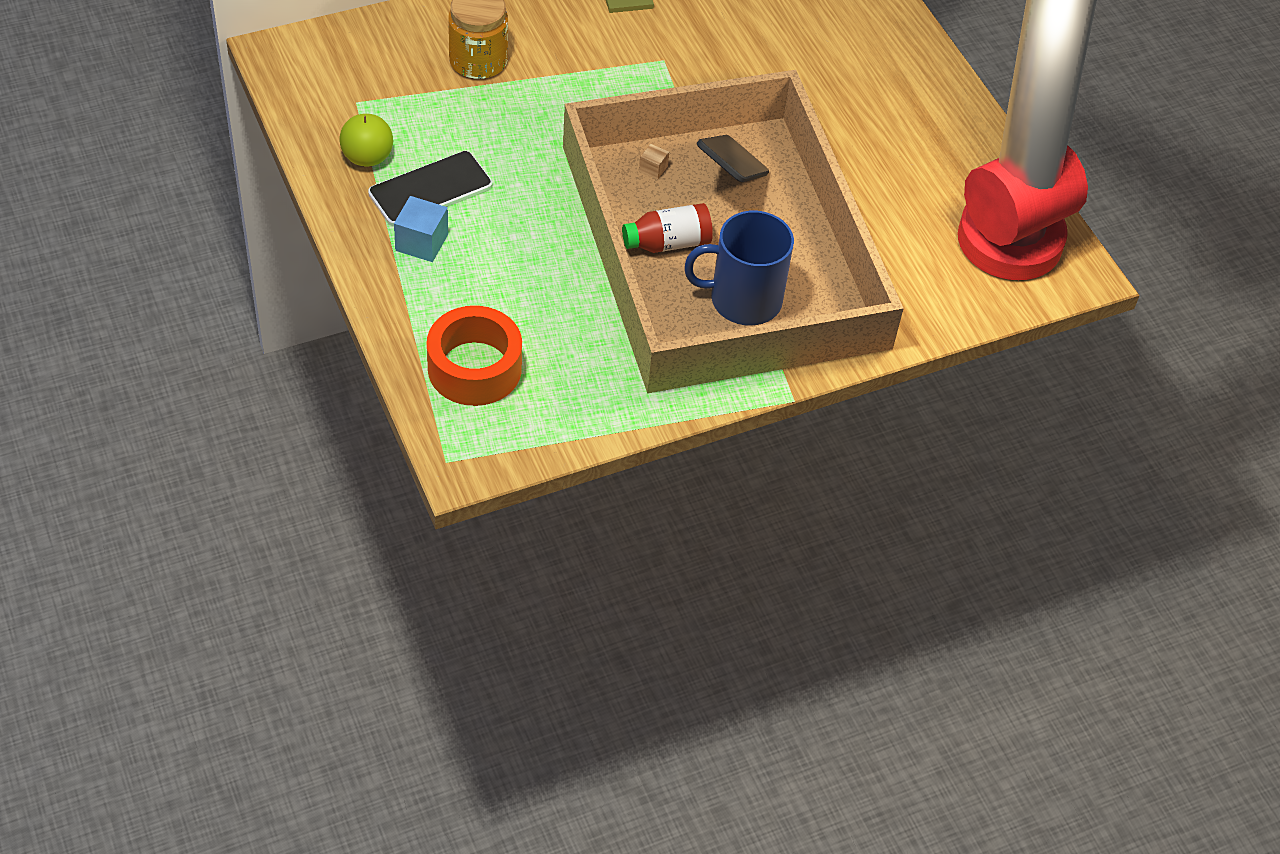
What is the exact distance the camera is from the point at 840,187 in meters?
2.365

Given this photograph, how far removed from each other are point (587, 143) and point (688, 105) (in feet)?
0.527

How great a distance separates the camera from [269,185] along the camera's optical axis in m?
2.799

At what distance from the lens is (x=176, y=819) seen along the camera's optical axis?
260.9cm

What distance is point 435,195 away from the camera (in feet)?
7.897

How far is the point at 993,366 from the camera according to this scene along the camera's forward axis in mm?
3157

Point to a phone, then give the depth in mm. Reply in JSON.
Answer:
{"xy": [432, 184], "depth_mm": 2418}

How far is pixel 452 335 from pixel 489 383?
0.091 m

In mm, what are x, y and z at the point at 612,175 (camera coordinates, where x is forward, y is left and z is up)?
(2453, 34, 313)

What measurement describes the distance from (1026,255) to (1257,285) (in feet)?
3.555

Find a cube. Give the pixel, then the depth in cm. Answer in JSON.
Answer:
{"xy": [421, 228], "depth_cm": 232.0}

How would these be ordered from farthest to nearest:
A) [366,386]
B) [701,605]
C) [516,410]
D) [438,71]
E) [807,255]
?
[366,386], [701,605], [438,71], [807,255], [516,410]

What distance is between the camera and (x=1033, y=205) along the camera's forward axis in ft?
7.569

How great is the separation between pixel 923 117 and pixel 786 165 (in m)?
0.209

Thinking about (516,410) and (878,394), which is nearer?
(516,410)

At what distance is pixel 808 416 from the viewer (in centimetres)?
307.4

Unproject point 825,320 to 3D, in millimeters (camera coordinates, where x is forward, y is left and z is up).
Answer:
(2240, -211, 121)

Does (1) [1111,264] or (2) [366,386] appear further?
(2) [366,386]

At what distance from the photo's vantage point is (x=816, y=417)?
121.01 inches
